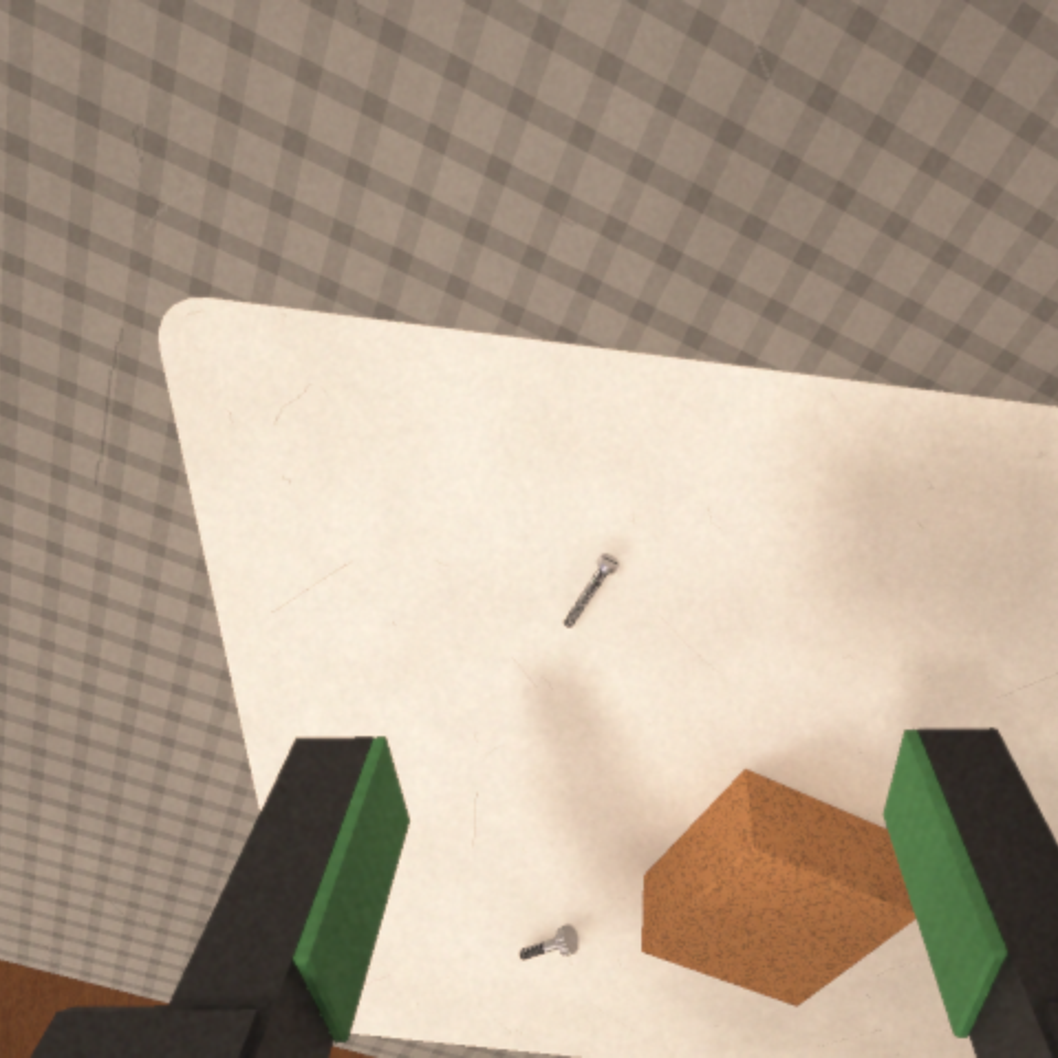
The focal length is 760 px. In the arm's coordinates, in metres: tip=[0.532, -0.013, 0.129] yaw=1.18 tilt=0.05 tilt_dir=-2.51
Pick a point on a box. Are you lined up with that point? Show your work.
Box: pixel (774, 891)
Where the gripper would land: (652, 536)
Gap right in the picture ≈ 0.035 m
Gap up in the picture ≈ -0.100 m
Picture right, in the arm's axes = (cos(yaw), sin(yaw)) = (cos(1.18), sin(1.18)) = (0.381, 0.925)
Picture up, in the arm's axes = (-sin(yaw), cos(yaw)) = (-0.925, 0.381)
Move = gap right * picture right + gap up * picture up = 0.035 * (0.381, 0.925) + (-0.100) * (-0.925, 0.381) = (0.106, -0.006) m
Goal = tip + move = (0.532, -0.013) + (0.106, -0.006) = (0.638, -0.019) m
Distance to move = sqrt(0.106^2 + (-0.006)^2) = 0.106 m
Lined up (within 0.02 m)? 0.106 >= 0.02, so no
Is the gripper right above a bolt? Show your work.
Bolt: pixel (605, 569)
Where the gripper would land: (652, 536)
Gap right in the picture ≈ -0.012 m
Gap up in the picture ≈ -0.006 m
Picture right, in the arm's axes = (cos(yaw), sin(yaw)) = (cos(1.18), sin(1.18)) = (0.381, 0.925)
Picture up, in the arm's axes = (-sin(yaw), cos(yaw)) = (-0.925, 0.381)
Move = gap right * picture right + gap up * picture up = -0.012 * (0.381, 0.925) + (-0.006) * (-0.925, 0.381) = (0.001, -0.013) m
Goal = tip + move = (0.532, -0.013) + (0.001, -0.013) = (0.533, -0.026) m
Distance to move = sqrt(0.001^2 + (-0.013)^2) = 0.013 m
Lined up (within 0.02 m)? 0.013 < 0.02, so yes
